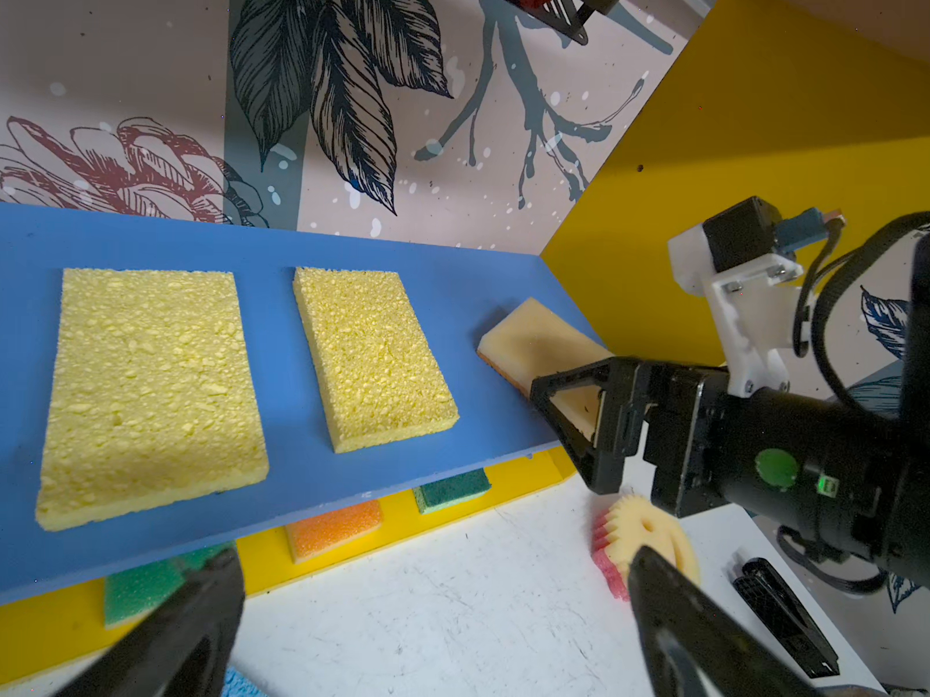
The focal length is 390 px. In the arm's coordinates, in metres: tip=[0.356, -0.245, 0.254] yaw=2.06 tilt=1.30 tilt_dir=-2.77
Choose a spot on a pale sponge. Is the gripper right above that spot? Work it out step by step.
Pale sponge: at (537, 344)
Spot straight below the gripper: (332, 653)
Offset right in the image: about 0.119 m
Offset up in the image: about 0.183 m
Image right, in the arm's axes = (cos(yaw), sin(yaw)) = (cos(2.06), sin(2.06)) = (-0.470, 0.883)
Image up, in the arm's axes = (-sin(yaw), cos(yaw)) = (-0.883, -0.470)
Move = offset right * image right + offset up * image up = 0.119 * (-0.470, 0.883) + 0.183 * (-0.883, -0.470) = (-0.218, 0.019) m
Goal = tip + move = (0.356, -0.245) + (-0.218, 0.019) = (0.138, -0.226) m
Distance to move = sqrt((-0.218)^2 + 0.019^2) = 0.219 m
Lined up (within 0.02 m)? 0.219 >= 0.02, so no
